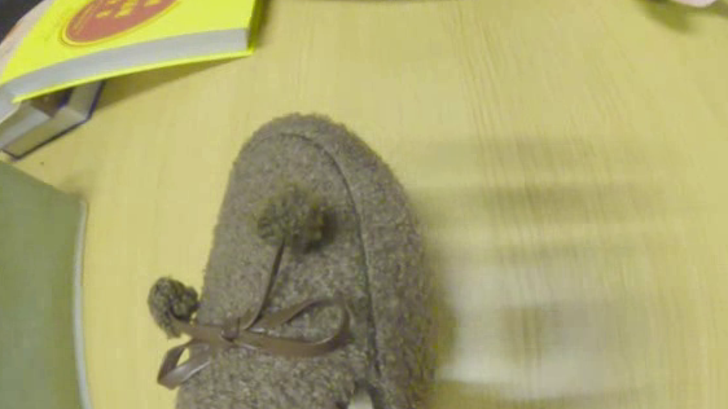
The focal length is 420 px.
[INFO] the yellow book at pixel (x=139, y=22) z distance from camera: 33 centimetres.
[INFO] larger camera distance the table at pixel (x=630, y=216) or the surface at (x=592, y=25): The surface at (x=592, y=25).
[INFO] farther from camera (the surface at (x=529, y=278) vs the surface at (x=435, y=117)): The surface at (x=435, y=117).
